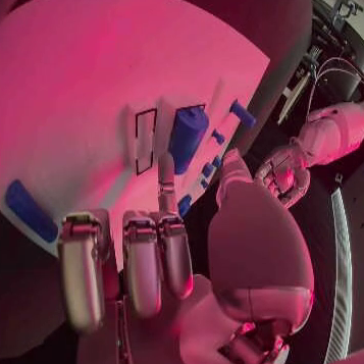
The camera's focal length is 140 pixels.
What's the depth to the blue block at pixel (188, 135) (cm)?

11.7 cm

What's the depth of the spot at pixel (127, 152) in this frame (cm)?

12.1 cm

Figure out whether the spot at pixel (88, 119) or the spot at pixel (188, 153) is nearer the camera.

The spot at pixel (88, 119)

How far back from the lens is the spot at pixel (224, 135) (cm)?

26.5 cm

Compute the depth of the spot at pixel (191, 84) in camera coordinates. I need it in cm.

12.5 cm

